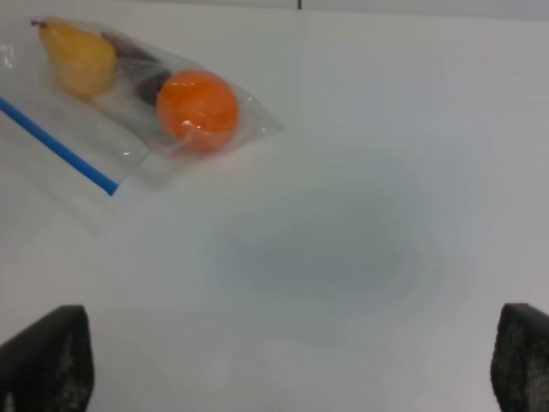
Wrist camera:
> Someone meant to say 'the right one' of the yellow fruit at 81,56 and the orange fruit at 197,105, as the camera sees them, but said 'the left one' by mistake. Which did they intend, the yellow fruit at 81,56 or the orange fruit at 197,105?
the orange fruit
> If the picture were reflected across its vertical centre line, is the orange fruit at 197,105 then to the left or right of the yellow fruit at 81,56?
left
